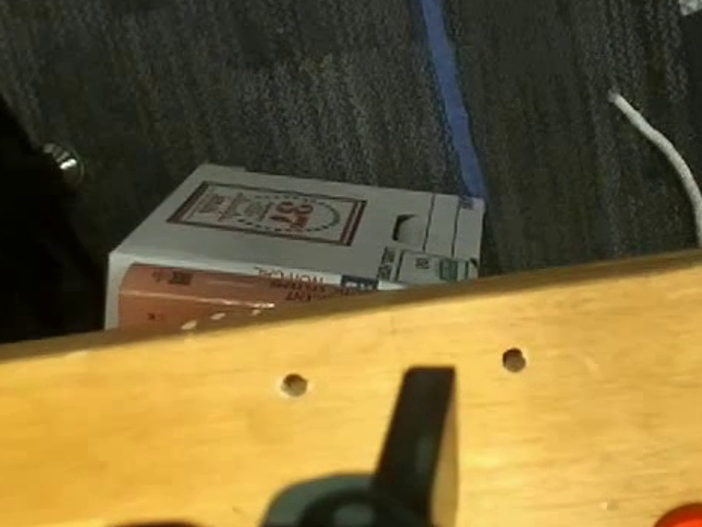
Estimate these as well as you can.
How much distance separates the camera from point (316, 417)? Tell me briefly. Roughly 0.41 metres.
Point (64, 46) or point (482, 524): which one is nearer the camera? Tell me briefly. Looks like point (482, 524).
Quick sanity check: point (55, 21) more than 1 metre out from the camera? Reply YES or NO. YES
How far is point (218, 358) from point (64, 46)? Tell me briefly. It's about 0.97 metres.
